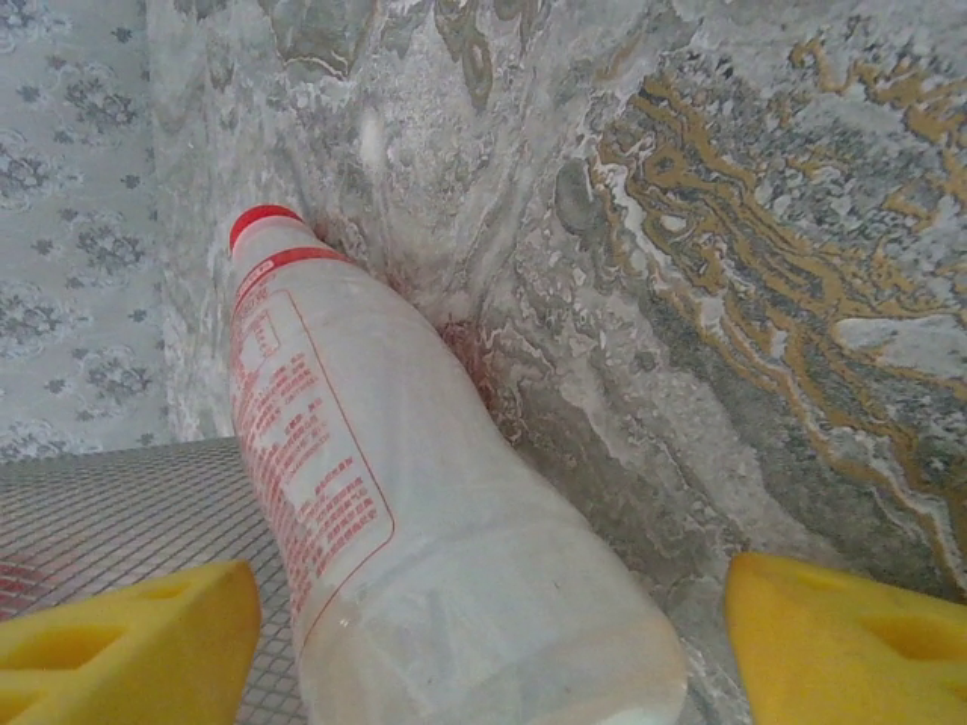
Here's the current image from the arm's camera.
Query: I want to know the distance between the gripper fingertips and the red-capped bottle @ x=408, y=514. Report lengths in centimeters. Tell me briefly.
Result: About 2.0 cm straight-line.
